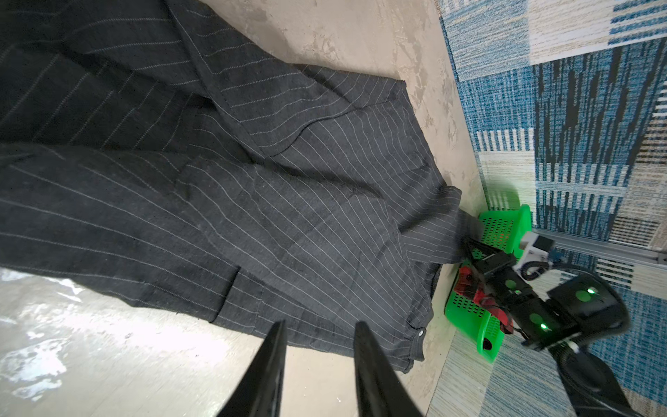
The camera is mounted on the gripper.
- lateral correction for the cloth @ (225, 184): left
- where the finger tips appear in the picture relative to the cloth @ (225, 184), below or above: below
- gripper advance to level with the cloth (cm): 9.5
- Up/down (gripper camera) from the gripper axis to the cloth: up
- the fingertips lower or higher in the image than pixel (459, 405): higher
